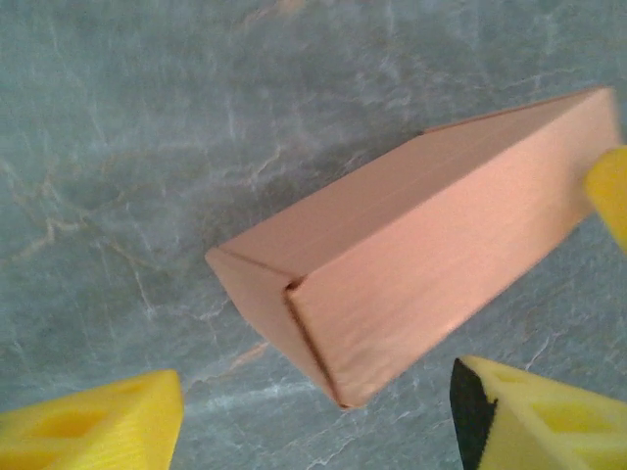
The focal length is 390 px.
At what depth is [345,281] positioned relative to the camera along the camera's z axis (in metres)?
0.103

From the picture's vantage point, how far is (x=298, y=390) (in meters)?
0.215

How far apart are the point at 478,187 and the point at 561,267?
252 millimetres

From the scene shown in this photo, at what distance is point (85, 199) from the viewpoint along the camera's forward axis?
0.161 m

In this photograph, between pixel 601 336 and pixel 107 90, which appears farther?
pixel 601 336

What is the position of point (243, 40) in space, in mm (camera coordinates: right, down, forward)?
(-31, -94, 183)

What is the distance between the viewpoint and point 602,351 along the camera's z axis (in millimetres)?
356

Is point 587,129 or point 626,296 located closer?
point 587,129

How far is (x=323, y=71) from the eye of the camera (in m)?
0.204

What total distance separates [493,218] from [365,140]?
4.36 inches

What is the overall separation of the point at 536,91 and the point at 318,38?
0.593 ft

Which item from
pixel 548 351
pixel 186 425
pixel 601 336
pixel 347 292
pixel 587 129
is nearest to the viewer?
pixel 347 292

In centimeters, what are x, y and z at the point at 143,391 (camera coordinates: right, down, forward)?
(-3.3, 3.1, 7.6)

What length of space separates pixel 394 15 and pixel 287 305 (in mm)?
196

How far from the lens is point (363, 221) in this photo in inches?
4.76

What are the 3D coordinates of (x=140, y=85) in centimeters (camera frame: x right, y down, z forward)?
(-7.3, -6.5, 16.6)

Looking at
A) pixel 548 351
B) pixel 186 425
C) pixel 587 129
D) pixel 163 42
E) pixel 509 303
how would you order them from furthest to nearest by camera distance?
pixel 548 351
pixel 509 303
pixel 186 425
pixel 163 42
pixel 587 129

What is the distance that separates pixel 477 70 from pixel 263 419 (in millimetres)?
253

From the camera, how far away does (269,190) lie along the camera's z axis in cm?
19.7

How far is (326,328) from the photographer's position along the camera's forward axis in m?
0.101

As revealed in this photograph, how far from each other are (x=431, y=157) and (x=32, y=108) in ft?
0.531

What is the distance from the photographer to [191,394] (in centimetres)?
18.9
